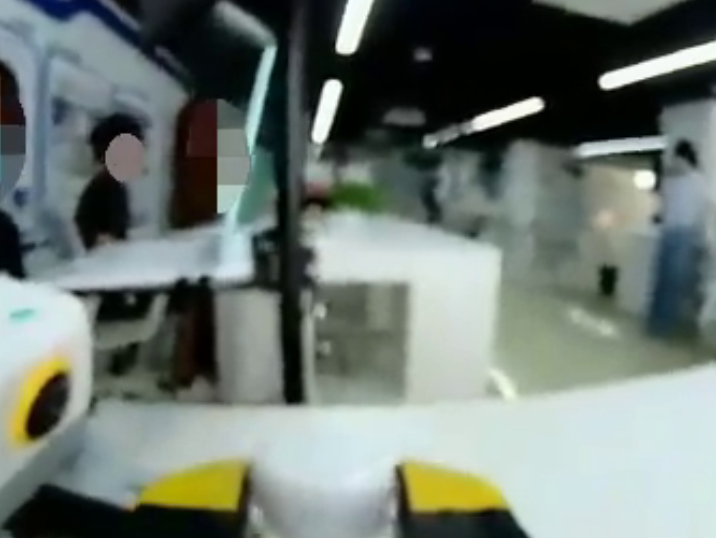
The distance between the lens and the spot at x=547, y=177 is 4.8m.
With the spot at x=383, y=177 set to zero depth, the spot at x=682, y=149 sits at -2.4m.
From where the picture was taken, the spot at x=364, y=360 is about 2.4m away.
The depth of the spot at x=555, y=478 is 0.3m.
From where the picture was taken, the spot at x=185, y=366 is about 1.9m away.
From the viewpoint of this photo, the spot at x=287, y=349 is 0.7m away.
